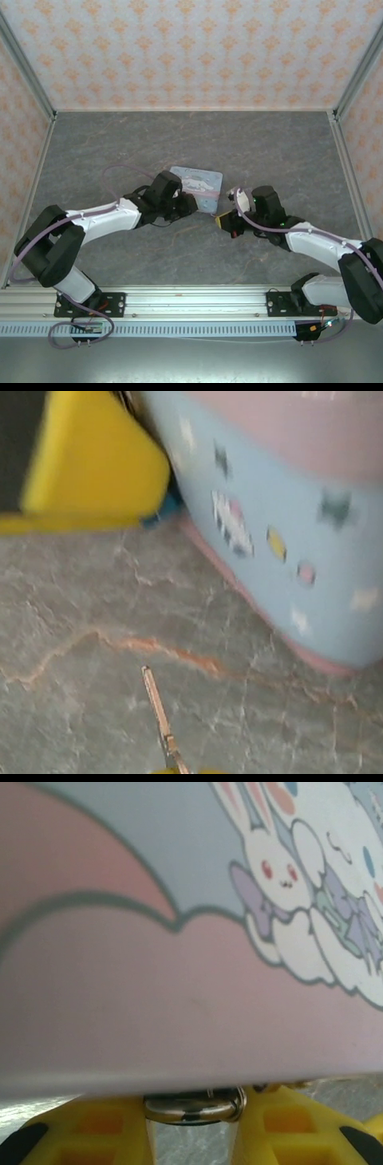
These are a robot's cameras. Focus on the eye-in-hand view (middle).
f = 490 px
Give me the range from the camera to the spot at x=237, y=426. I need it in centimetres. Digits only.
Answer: 8.5
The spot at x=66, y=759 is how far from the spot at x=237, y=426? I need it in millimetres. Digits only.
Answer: 169
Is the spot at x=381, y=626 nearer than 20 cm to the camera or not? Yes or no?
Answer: Yes
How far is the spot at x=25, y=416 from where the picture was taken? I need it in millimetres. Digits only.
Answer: 104
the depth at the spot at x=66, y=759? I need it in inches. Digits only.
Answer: 8.0
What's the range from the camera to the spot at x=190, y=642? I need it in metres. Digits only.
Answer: 0.196
